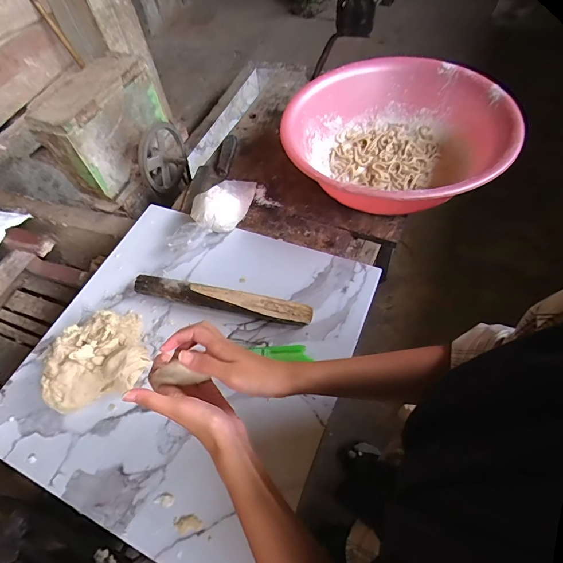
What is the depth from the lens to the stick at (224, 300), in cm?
58.6
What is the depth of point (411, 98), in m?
0.627
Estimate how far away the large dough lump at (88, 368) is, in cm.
54.0
